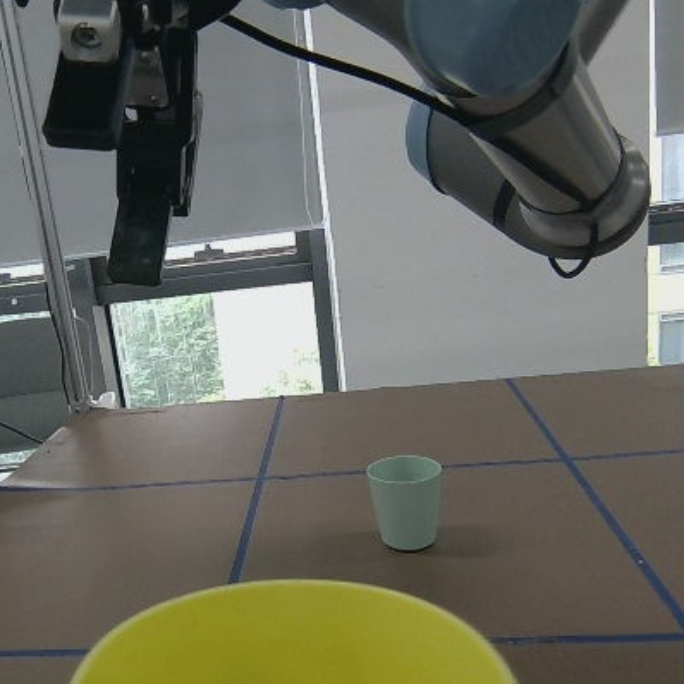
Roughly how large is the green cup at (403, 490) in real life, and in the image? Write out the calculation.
Physical size ≈ 10.4 cm
Opposite edges: (403, 456), (403, 550)
Size in pixels = 550 - 456 = 94 px
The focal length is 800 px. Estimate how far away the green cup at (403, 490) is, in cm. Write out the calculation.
Distance = focal length × physical size / size in pixels = 800 × 10.4 / 94 = 88.5 cm
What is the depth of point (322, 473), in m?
1.087
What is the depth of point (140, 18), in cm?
25.6
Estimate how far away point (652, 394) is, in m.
1.241
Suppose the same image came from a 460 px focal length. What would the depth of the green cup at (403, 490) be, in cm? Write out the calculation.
Distance = focal length × physical size / size in pixels = 460 × 10.4 / 94 = 50.9 cm
